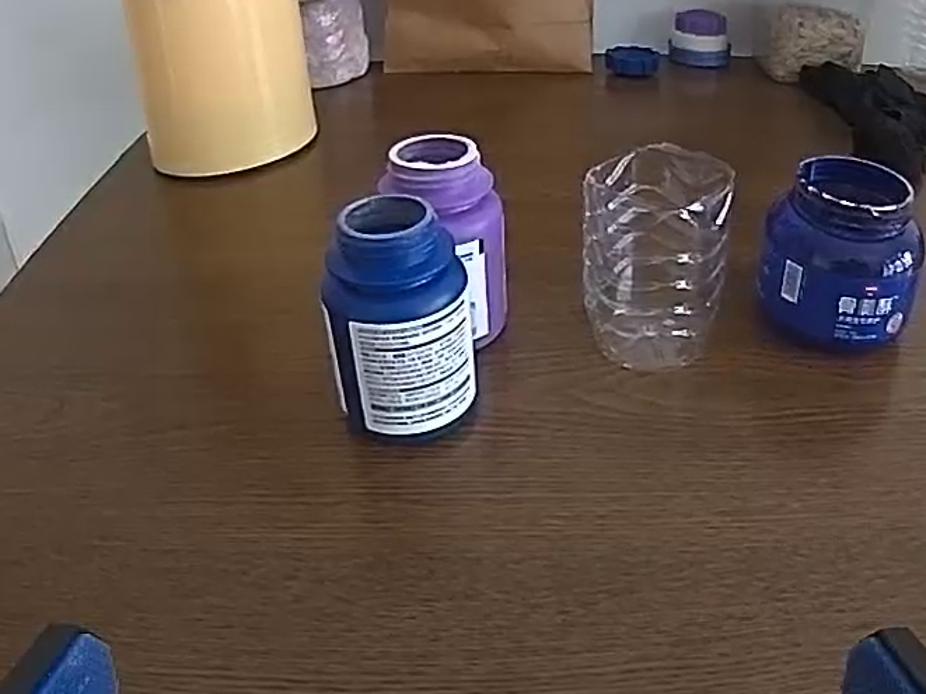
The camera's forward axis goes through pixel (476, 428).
Where is the dark blue bottle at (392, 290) located with respect to the camera? Answer as x, y, z in centimetres, with axes x right, y down, z forward. (-3.2, -3.7, 33.9)
Can you work out the 3D position of the wide blue jar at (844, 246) relative to the camera? Please use x right, y down, z forward and give the numbers in centimetres. (17.8, -6.7, 38.5)
